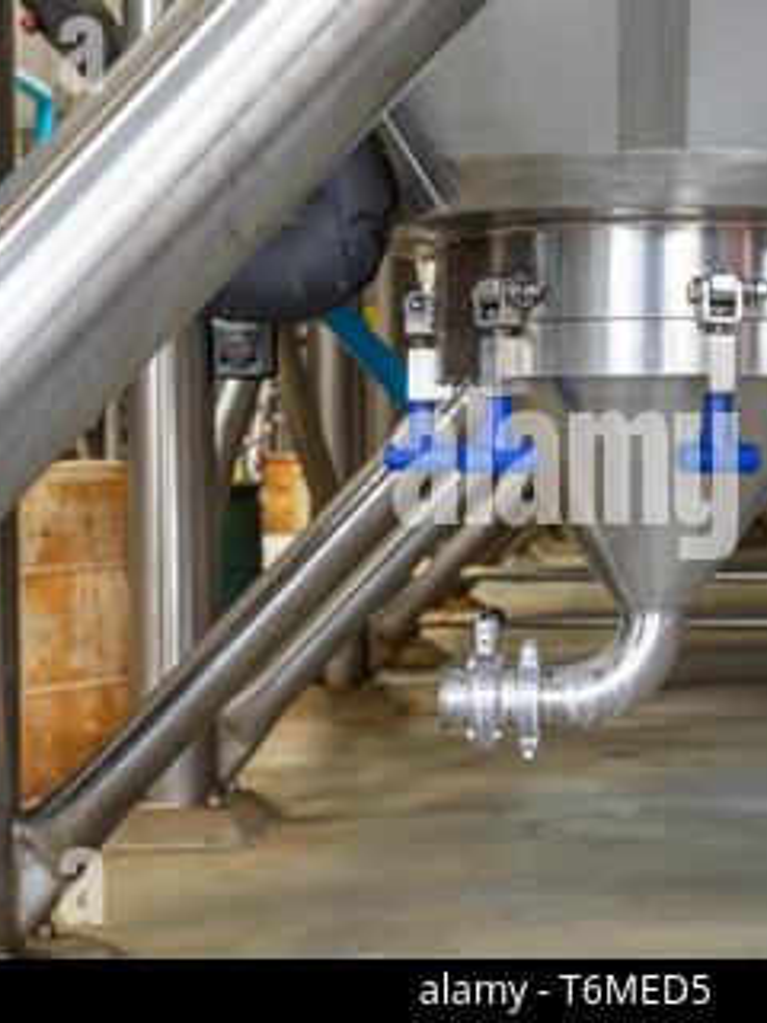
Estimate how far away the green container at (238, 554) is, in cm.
435.9
